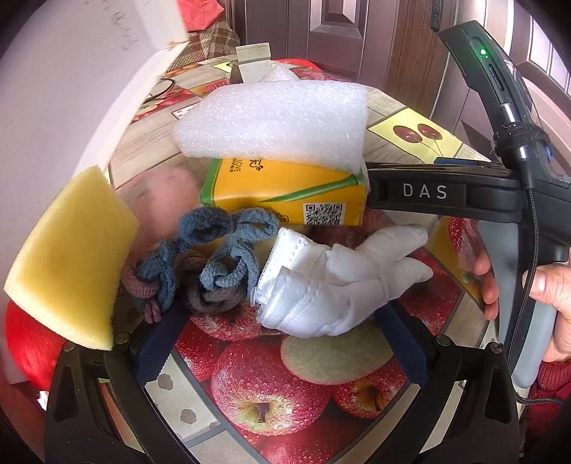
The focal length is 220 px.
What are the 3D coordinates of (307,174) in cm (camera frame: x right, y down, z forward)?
(1.1, -2.6, 9.2)

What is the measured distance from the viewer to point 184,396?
0.263ft

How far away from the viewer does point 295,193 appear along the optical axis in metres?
0.09

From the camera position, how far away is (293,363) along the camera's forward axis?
0.304 ft

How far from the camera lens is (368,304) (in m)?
0.08

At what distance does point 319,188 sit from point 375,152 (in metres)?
0.14

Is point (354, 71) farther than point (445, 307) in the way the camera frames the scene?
Yes

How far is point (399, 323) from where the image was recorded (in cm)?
7.9

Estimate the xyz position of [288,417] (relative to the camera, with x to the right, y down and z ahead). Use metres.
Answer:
(0.003, 0.087, 0.077)

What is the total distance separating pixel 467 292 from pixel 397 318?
8.5 centimetres

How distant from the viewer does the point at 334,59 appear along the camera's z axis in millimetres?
520

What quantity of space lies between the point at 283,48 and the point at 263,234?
33.88 inches

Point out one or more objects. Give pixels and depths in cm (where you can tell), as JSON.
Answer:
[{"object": "white foam block", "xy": [278, 121]}, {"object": "fruit-print tablecloth", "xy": [271, 396], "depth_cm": 8.3}, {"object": "white glove", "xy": [335, 286], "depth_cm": 8.2}, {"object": "yellow sponge", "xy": [71, 261]}, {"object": "yellow tissue pack", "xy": [289, 195], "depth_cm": 9.1}]

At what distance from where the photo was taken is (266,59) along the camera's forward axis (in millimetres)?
261

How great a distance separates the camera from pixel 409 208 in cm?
9.6

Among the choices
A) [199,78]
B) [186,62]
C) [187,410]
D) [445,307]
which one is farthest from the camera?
[186,62]

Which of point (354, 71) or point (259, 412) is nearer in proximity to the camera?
point (259, 412)

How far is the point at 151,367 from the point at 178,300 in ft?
0.12
